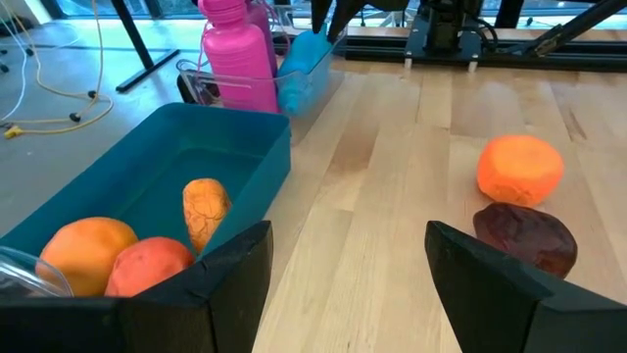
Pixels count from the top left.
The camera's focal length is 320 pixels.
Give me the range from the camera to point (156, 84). Around 99.8 in.
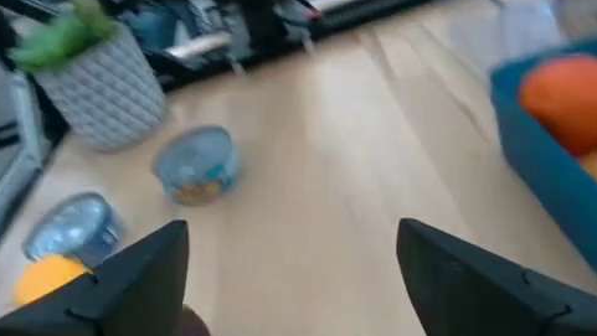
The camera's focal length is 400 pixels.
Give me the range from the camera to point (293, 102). Around 19.0 in.
